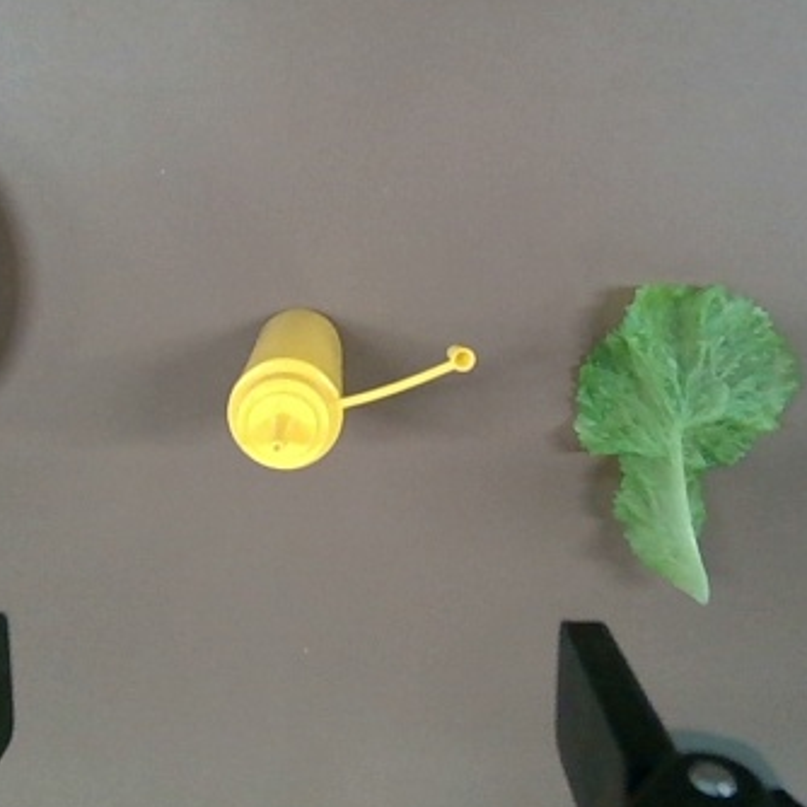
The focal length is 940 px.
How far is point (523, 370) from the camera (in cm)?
52.5
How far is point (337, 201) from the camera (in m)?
0.510
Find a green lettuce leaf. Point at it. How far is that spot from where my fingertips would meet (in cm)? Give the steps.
Where the fingertips would meet: pixel (292, 642), depth ≈ 16.4 cm
Green lettuce leaf: pixel (694, 375), depth ≈ 50.4 cm
Forward = object depth - fingertip depth = 50.4 - 16.4 = 34.0 cm
Right of the fingertips ≈ 19.5 cm
Down from the fingertips ≈ -2.0 cm
Distance = sqrt(forward^2 + right^2 + down^2) = sqrt(34.0^2 + 19.5^2 + (-2.0)^2) = 39.2 cm
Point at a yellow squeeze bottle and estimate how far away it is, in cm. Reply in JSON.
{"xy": [286, 399], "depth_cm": 37.6}
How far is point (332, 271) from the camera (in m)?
0.518
